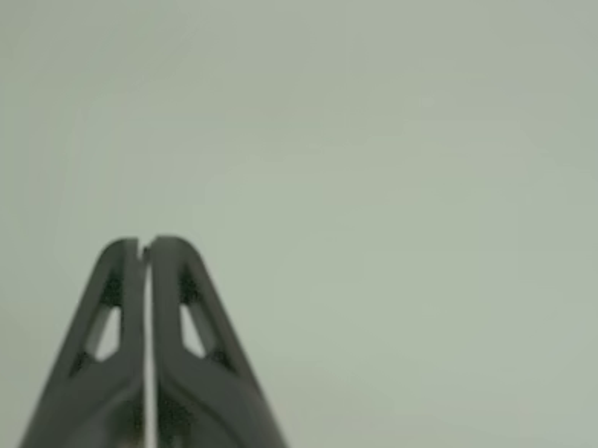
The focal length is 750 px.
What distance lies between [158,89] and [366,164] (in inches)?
7.16

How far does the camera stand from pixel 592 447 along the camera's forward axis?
836 millimetres

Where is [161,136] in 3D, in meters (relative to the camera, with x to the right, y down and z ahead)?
(-0.109, -0.070, 0.591)

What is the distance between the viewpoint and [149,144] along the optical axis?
0.59 metres

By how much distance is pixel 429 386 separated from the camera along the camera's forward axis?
30.06 inches

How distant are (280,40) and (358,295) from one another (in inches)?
9.78

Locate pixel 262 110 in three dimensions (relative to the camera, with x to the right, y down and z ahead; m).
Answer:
(-0.029, -0.090, 0.596)

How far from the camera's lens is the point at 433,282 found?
0.70 m

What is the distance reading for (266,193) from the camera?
2.074 feet

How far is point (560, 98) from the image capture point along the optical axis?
0.64 meters

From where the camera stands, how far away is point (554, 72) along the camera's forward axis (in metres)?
0.63

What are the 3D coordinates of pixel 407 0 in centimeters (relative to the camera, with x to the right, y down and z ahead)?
(7.8, -16.6, 57.7)

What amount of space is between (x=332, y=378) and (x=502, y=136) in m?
0.27

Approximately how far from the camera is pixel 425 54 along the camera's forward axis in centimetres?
60.1

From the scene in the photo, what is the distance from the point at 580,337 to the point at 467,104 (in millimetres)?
270

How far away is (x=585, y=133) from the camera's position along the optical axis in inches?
25.92
